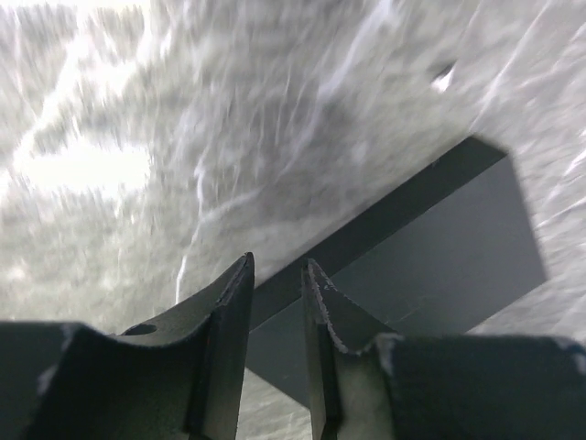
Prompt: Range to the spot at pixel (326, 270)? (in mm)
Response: 169

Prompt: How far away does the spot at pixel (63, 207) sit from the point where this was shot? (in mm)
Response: 145

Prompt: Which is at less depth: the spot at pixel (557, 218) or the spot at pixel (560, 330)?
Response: spot at pixel (557, 218)

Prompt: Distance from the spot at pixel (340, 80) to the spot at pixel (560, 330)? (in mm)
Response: 280

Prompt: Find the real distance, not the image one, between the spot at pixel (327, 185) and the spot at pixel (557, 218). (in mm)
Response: 153

